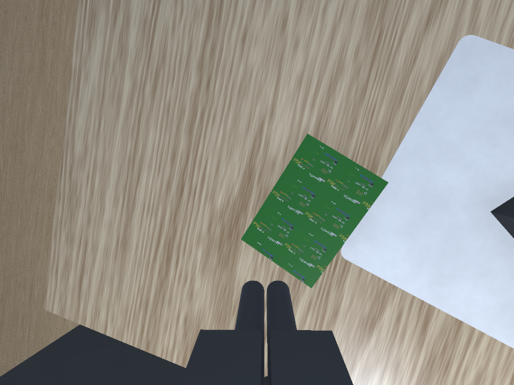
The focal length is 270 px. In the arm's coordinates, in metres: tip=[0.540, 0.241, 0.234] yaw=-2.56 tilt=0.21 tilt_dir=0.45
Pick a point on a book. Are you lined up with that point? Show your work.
Book: pixel (313, 209)
Spot straight below the gripper: (302, 211)
Gap right in the image ≈ 0.015 m
Gap up in the image ≈ 0.003 m
Image right, in the arm's axes = (cos(yaw), sin(yaw)) = (cos(-2.56), sin(-2.56)) = (-0.836, -0.549)
Image up, in the arm's axes = (-sin(yaw), cos(yaw)) = (0.549, -0.836)
Move = gap right × image right + gap up × image up = 0.015 × (-0.836, -0.549) + 0.003 × (0.549, -0.836) = (-0.011, -0.011) m
Target = tip + move = (0.540, 0.241) + (-0.011, -0.011) = (0.529, 0.230) m
Length of the move = √((-0.011)² + (-0.011)²) = 0.016 m
Lined up (within 0.02 m)? 0.016 < 0.02, so yes
